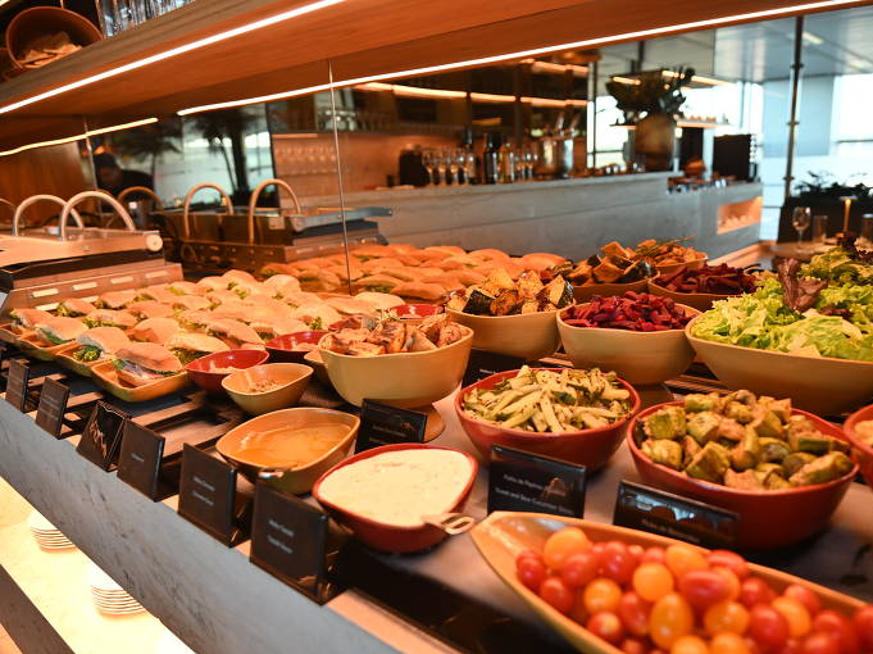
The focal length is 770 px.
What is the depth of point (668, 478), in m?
0.80
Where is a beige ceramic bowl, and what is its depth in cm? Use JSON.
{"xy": [800, 376], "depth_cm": 95.8}
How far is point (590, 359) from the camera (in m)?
1.14
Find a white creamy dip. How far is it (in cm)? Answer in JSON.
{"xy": [399, 485], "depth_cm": 91.4}
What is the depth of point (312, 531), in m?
0.83
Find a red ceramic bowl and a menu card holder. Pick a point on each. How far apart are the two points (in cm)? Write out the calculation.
Red ceramic bowl: at (751, 504), depth ≈ 74.9 cm
Menu card holder: at (673, 516), depth ≈ 77.7 cm
Offset in the image plane ≈ 7.2 cm
Depth offset = 77.7 - 74.9 = 2.8 cm
Total distance = √(offset in the image plane² + depth offset²) = √(7.2² + 2.8²) = 7.7 cm
